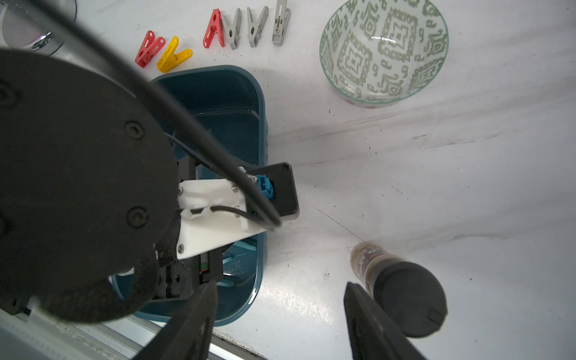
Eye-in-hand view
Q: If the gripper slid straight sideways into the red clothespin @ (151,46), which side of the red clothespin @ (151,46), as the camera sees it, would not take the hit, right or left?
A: left
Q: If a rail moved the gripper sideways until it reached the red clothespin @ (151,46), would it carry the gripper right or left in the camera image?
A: left
